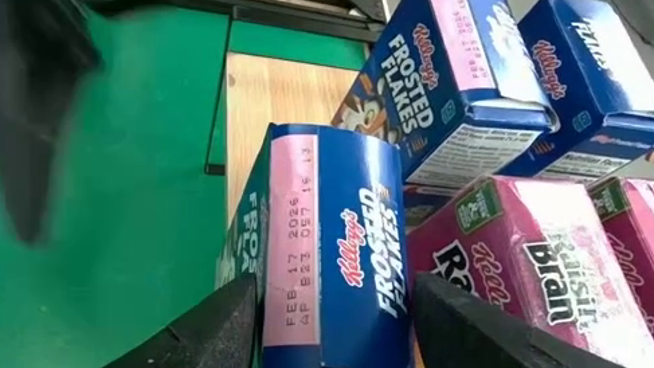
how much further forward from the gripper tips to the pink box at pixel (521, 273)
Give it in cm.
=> roughly 1.6 cm
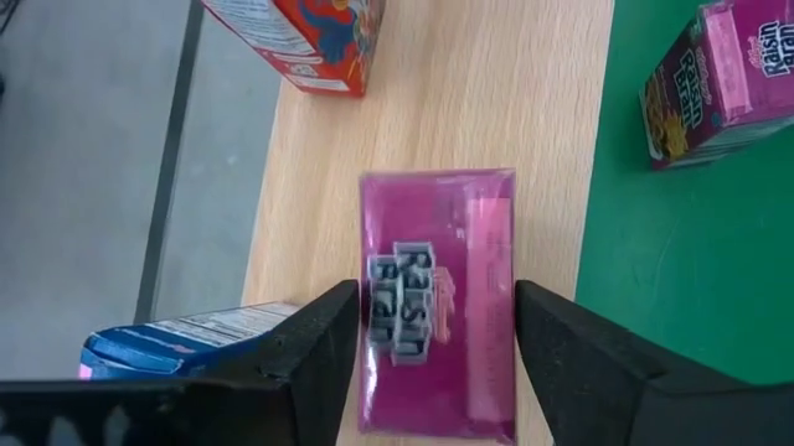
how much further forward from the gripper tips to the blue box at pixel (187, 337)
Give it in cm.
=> roughly 2.7 cm
